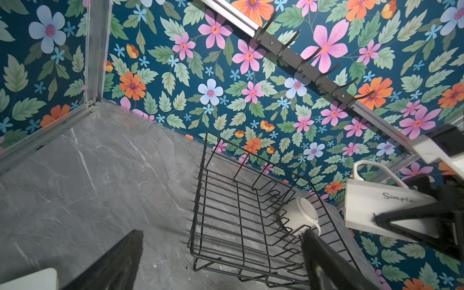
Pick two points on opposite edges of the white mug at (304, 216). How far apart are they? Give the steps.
Real span ≈ 10.7 cm
Edges: (281, 221), (317, 214)
Apparent span = sqrt((317 - 281)^2 + (221 - 214)^2) = 37 px
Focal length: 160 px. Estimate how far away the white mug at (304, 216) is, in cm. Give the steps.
Depth = focal length * real span / apparent span = 160 * 10.7 / 37 = 46.3 cm
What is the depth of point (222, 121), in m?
0.631
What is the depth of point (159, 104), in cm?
59.1
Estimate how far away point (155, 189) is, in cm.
41.2
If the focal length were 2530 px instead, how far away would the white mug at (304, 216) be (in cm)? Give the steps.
Depth = focal length * real span / apparent span = 2530 * 10.7 / 37 = 731.6 cm
